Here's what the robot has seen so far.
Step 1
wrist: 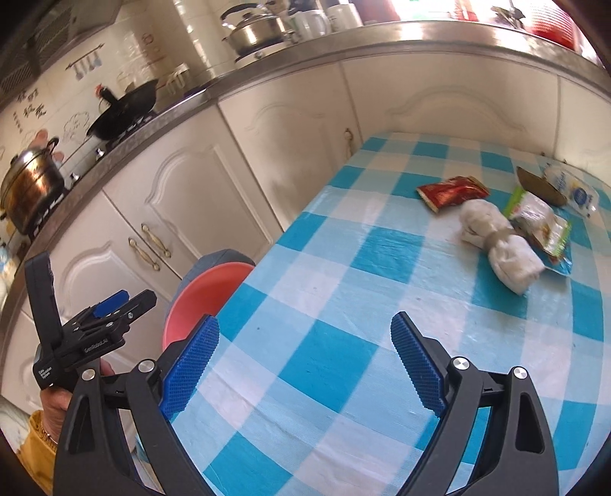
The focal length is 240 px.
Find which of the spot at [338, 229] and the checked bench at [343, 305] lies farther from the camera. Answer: I think the spot at [338, 229].
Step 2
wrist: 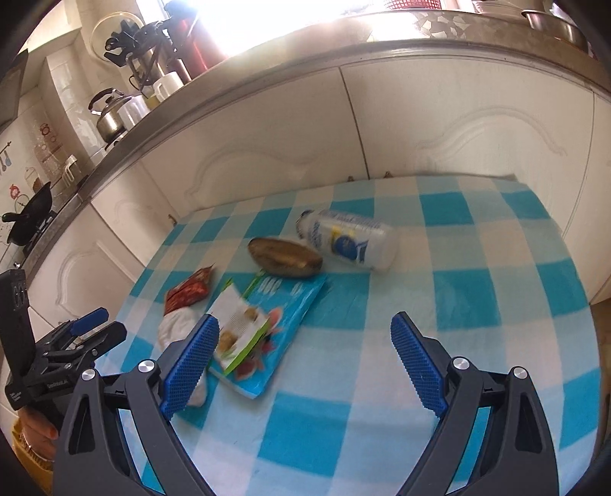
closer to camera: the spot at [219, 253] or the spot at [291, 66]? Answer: The spot at [291, 66] sits closer.
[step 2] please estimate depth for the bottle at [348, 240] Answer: It's about 19.0 cm away.
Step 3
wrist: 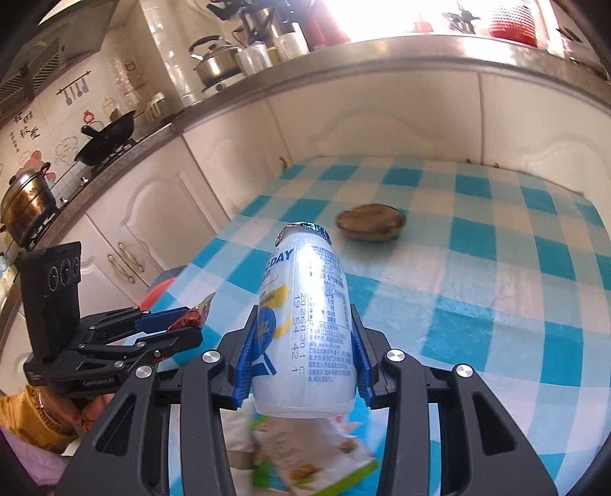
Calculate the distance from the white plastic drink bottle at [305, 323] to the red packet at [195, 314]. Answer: Roughly 12.2 cm in a straight line.
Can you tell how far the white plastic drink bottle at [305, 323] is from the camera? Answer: About 8.3 cm from the camera.
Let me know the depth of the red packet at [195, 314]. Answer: The depth is 16.5 cm.
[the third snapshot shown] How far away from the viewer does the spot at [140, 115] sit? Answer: Close to 81.1 cm.
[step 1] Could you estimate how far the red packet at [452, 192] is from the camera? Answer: About 21.1 cm from the camera.
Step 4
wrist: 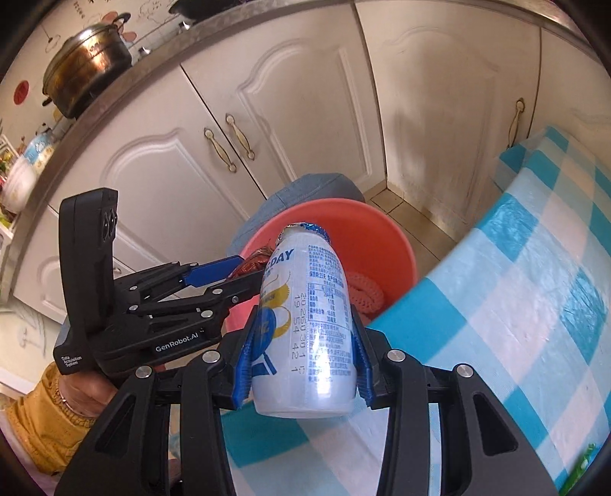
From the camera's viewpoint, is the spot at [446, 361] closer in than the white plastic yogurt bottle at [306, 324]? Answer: no
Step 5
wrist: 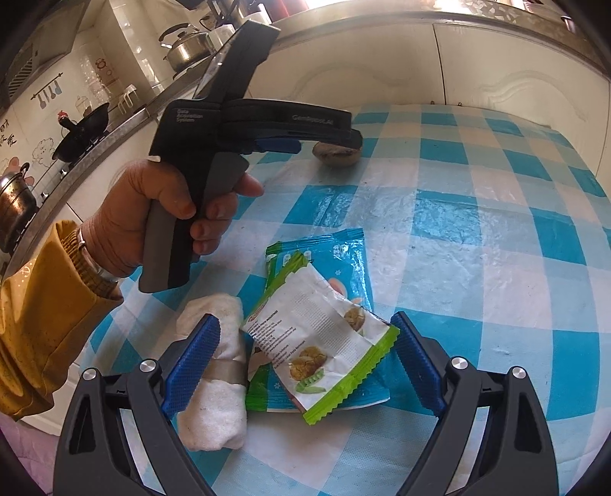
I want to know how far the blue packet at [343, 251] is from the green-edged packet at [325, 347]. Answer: 7.0 cm
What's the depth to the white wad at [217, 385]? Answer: The camera is 10.0 cm from the white wad at [217, 385].
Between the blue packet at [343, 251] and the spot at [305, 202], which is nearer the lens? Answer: The blue packet at [343, 251] is nearer.
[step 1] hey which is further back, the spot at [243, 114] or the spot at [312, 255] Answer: That would be the spot at [243, 114].
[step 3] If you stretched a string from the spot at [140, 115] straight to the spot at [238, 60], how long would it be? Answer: Best guess: 77.3 cm.
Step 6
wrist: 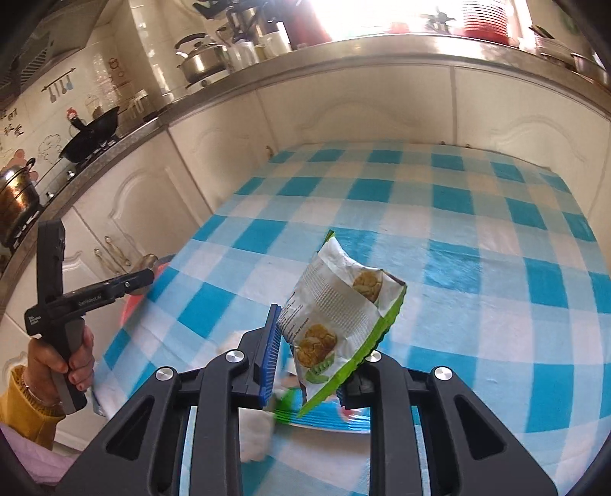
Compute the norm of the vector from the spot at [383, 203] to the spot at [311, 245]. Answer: approx 10.7 cm
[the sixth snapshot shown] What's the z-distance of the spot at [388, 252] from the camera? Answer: Roughly 22.1 cm from the viewpoint.
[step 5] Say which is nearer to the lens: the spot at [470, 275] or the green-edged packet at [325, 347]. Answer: The green-edged packet at [325, 347] sits closer.
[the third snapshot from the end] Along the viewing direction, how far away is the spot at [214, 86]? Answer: 34.7 cm.
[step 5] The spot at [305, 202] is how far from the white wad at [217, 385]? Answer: It's about 17.5 cm.
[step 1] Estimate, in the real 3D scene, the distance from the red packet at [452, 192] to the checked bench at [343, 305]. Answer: That's roughly 16.7 cm.
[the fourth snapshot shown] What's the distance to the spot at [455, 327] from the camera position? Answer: The camera is 11.1 cm from the spot at [455, 327].
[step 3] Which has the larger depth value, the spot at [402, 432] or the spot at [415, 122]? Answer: The spot at [415, 122].
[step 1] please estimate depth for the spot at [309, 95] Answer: The spot at [309, 95] sits about 42.6 cm away.
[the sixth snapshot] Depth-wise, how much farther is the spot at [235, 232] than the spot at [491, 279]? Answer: The spot at [235, 232] is farther by 14.6 cm.
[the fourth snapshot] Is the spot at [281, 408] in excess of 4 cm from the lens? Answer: yes
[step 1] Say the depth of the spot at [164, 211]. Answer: Approximately 55.5 cm.
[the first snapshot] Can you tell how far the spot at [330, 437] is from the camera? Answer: About 11.9 cm.
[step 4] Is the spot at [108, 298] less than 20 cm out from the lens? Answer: yes
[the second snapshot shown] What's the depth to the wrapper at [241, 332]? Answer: Depth: 17.0 cm.
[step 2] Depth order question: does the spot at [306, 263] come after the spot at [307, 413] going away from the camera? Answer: yes
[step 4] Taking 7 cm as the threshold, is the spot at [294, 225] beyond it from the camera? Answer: yes
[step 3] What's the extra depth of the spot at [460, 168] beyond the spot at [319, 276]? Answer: It's 20.1 cm deeper.
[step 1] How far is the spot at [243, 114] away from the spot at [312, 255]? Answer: About 54.1 cm, straight-line.
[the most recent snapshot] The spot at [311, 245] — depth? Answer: The spot at [311, 245] sits about 25.4 cm away.
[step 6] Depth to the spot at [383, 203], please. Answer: It's roughly 27.6 cm from the lens.
